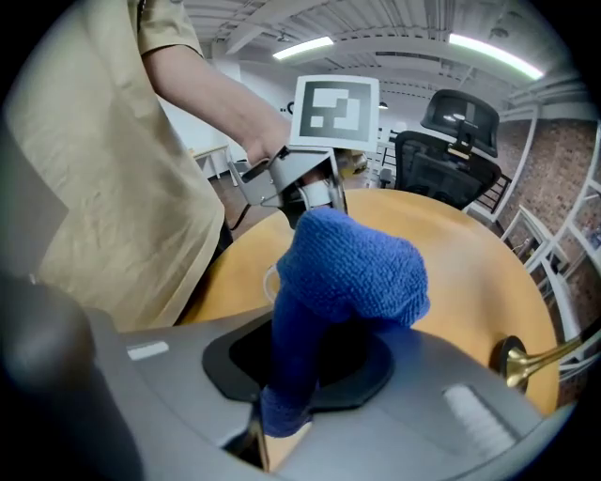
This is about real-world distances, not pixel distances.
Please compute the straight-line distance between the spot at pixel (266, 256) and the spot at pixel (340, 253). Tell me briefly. Roughly 21.4 cm.
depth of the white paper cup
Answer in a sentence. I can't see the white paper cup here.
